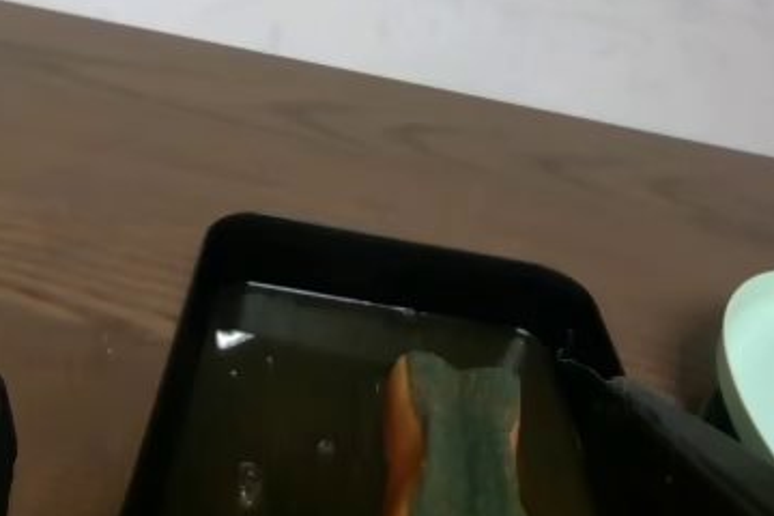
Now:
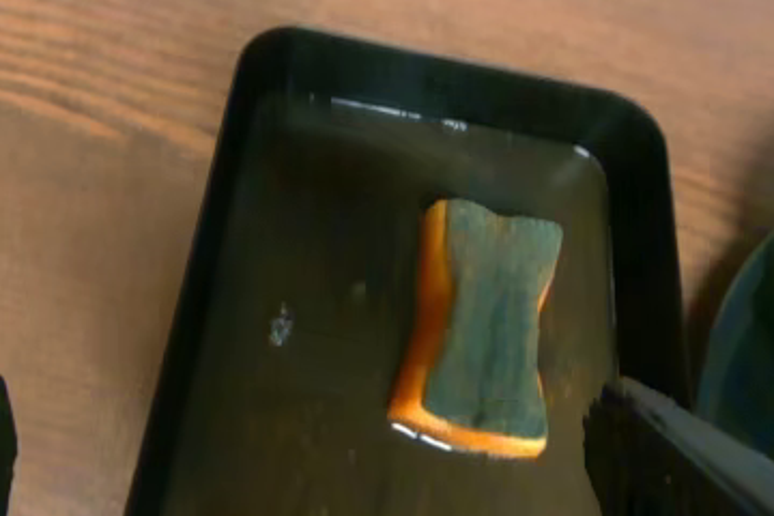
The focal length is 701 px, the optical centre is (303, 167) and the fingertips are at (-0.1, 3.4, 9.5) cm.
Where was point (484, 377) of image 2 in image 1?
[470, 515]
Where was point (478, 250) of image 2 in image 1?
[443, 391]
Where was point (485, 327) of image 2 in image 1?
[462, 466]
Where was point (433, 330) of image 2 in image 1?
[409, 471]
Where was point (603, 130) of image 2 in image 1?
[537, 304]
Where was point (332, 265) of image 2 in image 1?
[297, 429]
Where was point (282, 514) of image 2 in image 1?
out of view
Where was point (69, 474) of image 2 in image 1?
out of view
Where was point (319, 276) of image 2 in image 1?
[285, 439]
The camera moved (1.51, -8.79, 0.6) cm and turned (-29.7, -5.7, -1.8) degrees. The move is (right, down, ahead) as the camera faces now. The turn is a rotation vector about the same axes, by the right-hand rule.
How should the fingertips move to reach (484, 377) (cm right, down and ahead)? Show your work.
Same point in image 1: (470, 515)
Lens distortion: small
Without the rotation = (470, 515) rotated by (29.7, 5.7, 1.8) degrees = (520, 136)
Disparity in y = 136 − 377 = -241 px
Pixels from centre = 136 − 167 = -31 px
Depth = (focal length × move down − pixels from centre × move ahead) / disparity = (701 × (-8.79) − (-31) × 0.6) / (-241) = (-6161.79 − (-18.6)) / (-241) = -6143.19 / (-241) = 25.5 cm
Right of the camera = (x − centre x) × depth / focal length = (484 − 303) × 25.5 / 701 = 6.6 cm
Down from the camera = (y − centre y) × depth / focal length = (377 − 167) × 25.5 / 701 = 7.6 cm
Offset = (right, down, depth) − fingertips = (6.6, 7.6, 25.5) − (-0.1, 3.4, 9.5) = (6.7, 4.2, 16.0) cm
Between the fingers? no
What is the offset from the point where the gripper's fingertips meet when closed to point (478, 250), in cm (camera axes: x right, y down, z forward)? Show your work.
Same point in image 1: (443, 391)
Lens distortion: small
Without the rotation = (443, 391) rotated by (29.7, 5.7, 1.8) degrees = (512, 24)
Disparity in y = 24 − 250 = -226 px
Pixels from centre = 24 − 167 = -143 px
Depth = (focal length × move down − pixels from centre × move ahead) / disparity = (701 × (-8.79) − (-143) × 0.6) / (-226) = (-6161.79 − (-85.8)) / (-226) = -6075.99 / (-226) = 26.9 cm
Right of the camera = (x − centre x) × depth / focal length = (478 − 303) × 26.9 / 701 = 6.7 cm
Down from the camera = (y − centre y) × depth / focal length = (250 − 167) × 26.9 / 701 = 3.2 cm
Offset = (right, down, depth) − fingertips = (6.7, 3.2, 26.9) − (-0.1, 3.4, 9.5) = (6.8, -0.2, 17.4) cm
Between the fingers? no
